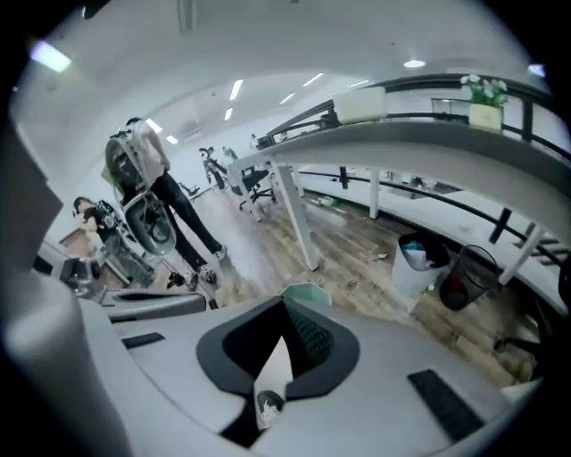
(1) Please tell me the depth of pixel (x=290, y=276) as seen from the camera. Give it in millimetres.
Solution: 869 millimetres
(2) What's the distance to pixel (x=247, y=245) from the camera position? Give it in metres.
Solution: 1.294 metres
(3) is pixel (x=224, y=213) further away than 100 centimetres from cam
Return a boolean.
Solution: True
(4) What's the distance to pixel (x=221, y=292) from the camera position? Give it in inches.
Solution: 36.8 inches
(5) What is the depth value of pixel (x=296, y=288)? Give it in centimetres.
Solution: 51.9 centimetres
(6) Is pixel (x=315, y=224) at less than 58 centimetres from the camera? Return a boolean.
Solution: False
